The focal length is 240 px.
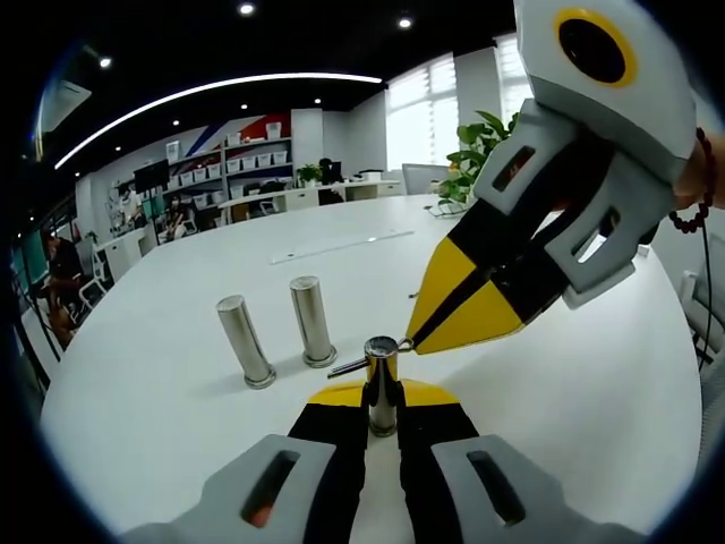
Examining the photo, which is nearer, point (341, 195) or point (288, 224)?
point (288, 224)

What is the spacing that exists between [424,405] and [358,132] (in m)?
5.825

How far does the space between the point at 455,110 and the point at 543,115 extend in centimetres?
349.0

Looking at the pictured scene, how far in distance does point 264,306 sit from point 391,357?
197 millimetres

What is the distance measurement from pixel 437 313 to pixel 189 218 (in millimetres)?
4812

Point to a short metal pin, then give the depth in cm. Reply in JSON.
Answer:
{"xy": [383, 379], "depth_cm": 9.8}

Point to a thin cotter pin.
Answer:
[348, 367]

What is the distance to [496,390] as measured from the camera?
0.131 meters

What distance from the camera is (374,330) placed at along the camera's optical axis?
0.203 m

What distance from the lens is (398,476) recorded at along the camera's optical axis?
0.087m

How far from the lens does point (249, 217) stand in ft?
13.520

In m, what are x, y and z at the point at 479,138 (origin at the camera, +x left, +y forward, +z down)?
(-0.346, 0.669, -0.468)

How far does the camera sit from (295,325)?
0.210 meters

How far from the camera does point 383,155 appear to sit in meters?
4.309

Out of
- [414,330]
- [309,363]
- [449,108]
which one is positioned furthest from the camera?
[449,108]

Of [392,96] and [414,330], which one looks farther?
[392,96]

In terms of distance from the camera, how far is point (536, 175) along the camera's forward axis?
0.239 feet

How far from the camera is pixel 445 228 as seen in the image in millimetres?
526

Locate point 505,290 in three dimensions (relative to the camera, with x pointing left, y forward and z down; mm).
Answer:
(-46, 77, 5)
